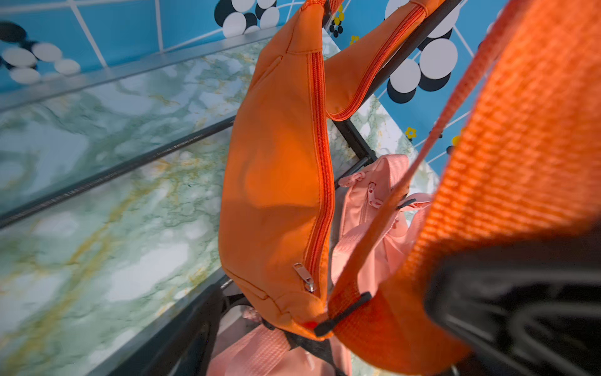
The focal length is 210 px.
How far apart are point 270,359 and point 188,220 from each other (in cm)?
18.9

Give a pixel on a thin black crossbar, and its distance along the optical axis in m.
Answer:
(107,174), 0.266 m

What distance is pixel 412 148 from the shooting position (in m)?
0.55

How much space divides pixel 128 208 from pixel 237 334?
0.668ft

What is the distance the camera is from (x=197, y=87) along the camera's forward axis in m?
0.36

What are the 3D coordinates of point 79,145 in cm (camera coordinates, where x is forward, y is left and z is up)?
(26.7, 29.5, 3.7)

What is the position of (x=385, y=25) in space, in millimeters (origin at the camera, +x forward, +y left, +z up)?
(299, -107, 201)

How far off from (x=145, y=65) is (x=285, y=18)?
0.33m

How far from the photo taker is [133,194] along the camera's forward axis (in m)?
0.27

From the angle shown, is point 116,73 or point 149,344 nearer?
point 149,344

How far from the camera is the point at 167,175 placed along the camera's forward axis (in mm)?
295

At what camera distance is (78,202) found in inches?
9.75

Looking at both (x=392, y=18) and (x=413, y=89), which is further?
(x=413, y=89)

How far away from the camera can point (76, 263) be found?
23.1 cm

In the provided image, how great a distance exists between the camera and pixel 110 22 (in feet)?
0.97

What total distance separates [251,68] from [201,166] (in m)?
0.22

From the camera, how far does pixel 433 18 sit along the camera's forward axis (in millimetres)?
279
